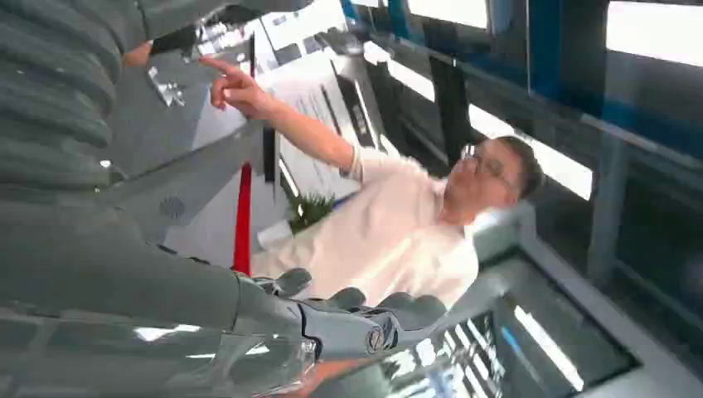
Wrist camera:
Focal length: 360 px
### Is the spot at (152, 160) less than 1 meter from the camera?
No

